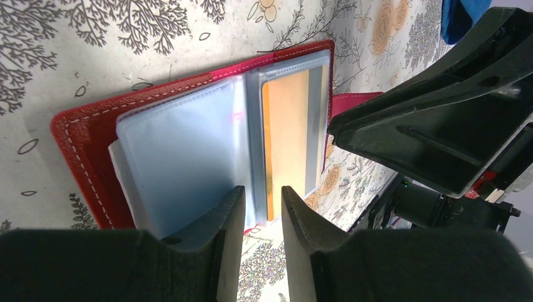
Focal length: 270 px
The fern-printed table cover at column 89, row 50: left or right of the hand? Left.
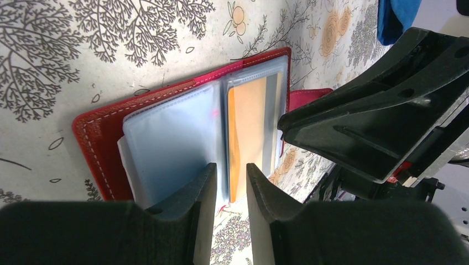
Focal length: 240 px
The fern-printed table cover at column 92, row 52: left or right of the hand? Left.
